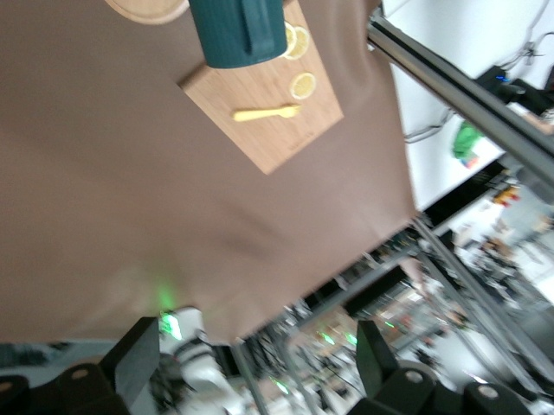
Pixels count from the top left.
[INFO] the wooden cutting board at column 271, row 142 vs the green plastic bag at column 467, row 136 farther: the green plastic bag
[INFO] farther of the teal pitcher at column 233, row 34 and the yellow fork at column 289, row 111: the yellow fork
